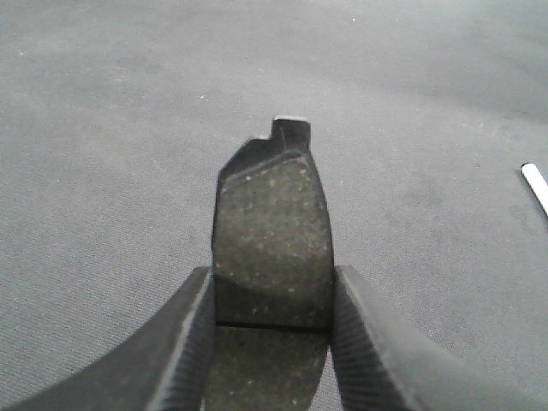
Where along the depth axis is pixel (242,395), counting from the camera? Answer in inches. 5 inches
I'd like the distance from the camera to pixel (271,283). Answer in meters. 0.12 meters
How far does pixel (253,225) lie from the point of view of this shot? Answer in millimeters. 114 millimeters
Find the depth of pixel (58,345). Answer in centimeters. 32 centimeters
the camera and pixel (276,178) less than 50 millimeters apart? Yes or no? no
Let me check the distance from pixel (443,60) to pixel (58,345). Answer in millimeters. 701 millimeters
